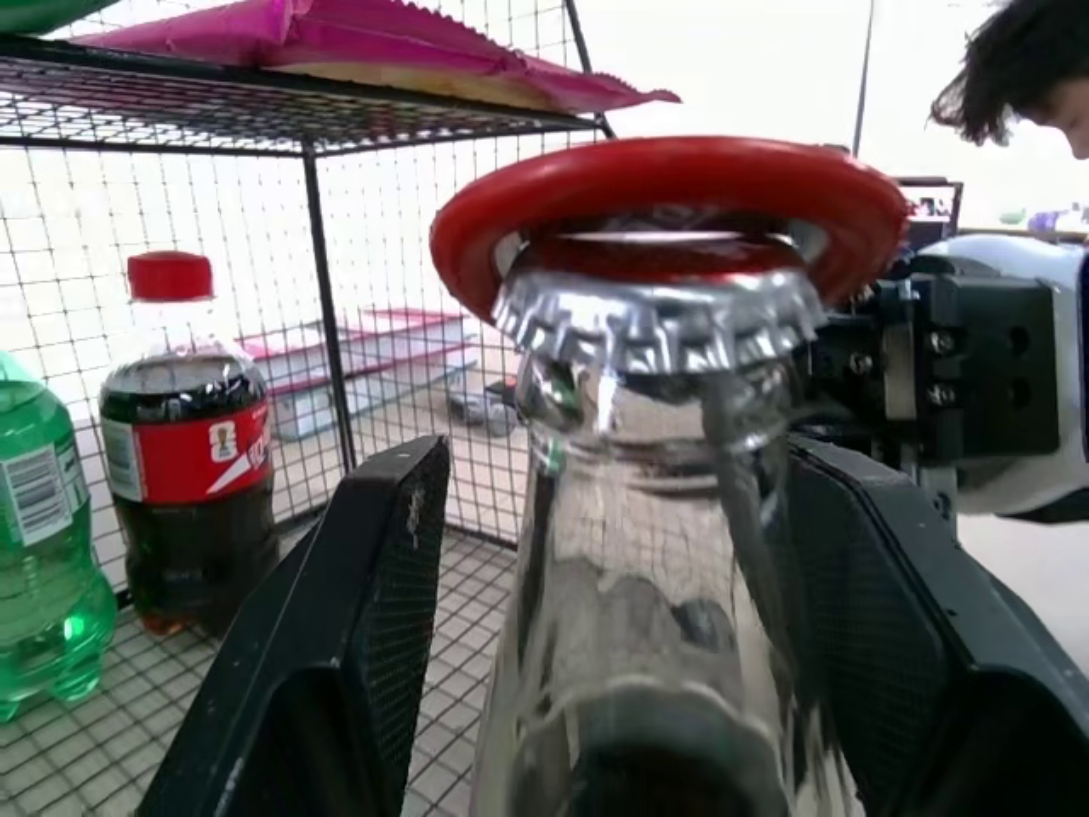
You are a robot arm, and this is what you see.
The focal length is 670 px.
Q1. Quick one: depth of the red bottle opener? Answer in a sentence.
A1. It's about 6 cm away.

Q2. Give the depth of the red cap @ (167, 273) relative to the camera. Tell me briefly.
A2. Estimated at 25 cm.

Q3. What's the physical length of the dark soda bottle @ (182, 407)? Tell me briefly.
A3. Around 16 cm long.

Q4. Please give distance of the red bottle opener @ (705, 188) from the dark soda bottle @ (182, 407). Answer in a sentence.
A4. It's about 26 cm.

